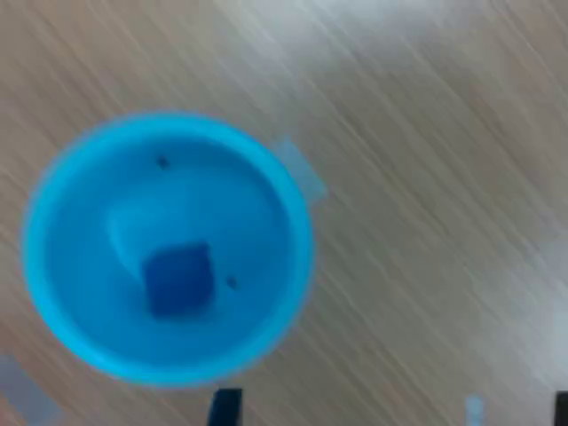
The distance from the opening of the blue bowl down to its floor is 70 mm.
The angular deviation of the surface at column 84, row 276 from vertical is 1 degree.
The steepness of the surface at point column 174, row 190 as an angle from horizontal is 4 degrees.
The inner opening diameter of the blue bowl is 90 mm.
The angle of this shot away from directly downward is 9 degrees.
